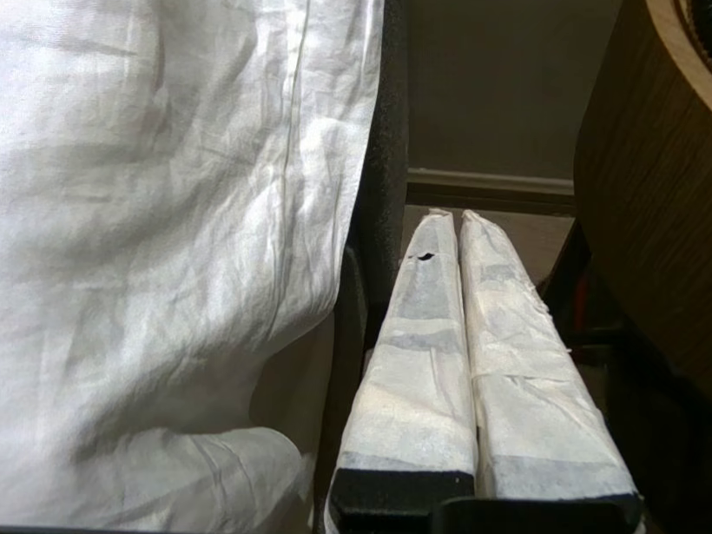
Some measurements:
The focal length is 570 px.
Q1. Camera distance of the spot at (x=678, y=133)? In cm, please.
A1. About 25.7 cm.

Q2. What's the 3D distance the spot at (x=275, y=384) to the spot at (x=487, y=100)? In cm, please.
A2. About 64.8 cm.

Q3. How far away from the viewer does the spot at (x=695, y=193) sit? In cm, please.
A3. About 26.2 cm.

